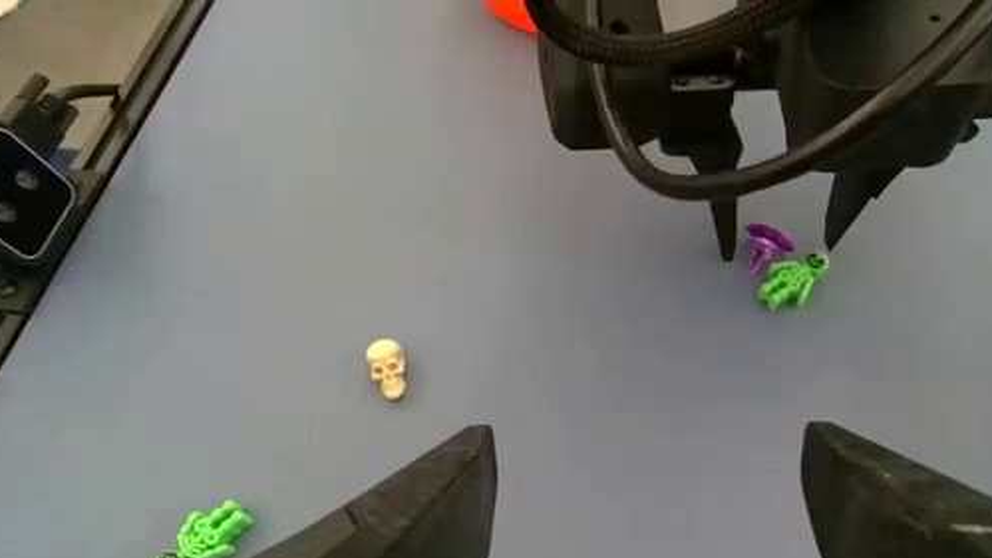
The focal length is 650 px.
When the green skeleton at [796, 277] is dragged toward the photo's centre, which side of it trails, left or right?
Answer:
right
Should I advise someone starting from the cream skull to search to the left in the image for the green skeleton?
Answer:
no
